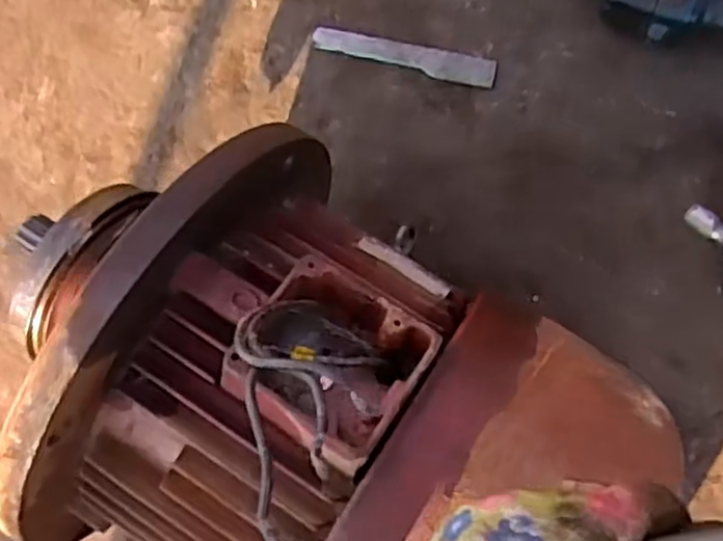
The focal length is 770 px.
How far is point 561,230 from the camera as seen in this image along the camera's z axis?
728mm

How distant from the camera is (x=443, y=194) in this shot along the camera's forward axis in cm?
75.6

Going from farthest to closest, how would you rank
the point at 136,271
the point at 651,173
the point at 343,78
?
the point at 343,78 > the point at 651,173 > the point at 136,271

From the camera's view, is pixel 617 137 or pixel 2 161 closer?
pixel 617 137

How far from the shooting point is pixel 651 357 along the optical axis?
2.314 ft

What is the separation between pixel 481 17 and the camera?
0.739 meters

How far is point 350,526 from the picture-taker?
43.8cm

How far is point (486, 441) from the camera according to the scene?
1.468 feet

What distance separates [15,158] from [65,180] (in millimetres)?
71

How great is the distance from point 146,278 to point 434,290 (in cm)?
20.0

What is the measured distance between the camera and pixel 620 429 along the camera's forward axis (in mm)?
470

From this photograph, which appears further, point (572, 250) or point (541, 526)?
point (572, 250)

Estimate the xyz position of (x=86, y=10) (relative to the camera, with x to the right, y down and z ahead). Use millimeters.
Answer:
(-303, -287, 851)

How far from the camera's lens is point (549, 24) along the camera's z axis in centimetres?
71.5

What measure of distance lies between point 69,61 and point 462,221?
477 mm

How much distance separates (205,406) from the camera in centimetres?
47.4

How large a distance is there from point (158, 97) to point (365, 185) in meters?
0.254

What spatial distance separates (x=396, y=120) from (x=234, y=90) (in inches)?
7.01

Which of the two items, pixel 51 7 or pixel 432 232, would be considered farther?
pixel 51 7

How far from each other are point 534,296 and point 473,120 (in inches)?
7.01

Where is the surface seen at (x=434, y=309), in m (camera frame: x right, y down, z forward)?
(0.049, 0.027, 0.524)

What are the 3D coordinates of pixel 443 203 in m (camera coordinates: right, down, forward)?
(0.080, -0.066, 0.757)

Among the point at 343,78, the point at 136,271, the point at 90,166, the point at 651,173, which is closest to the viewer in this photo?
the point at 136,271
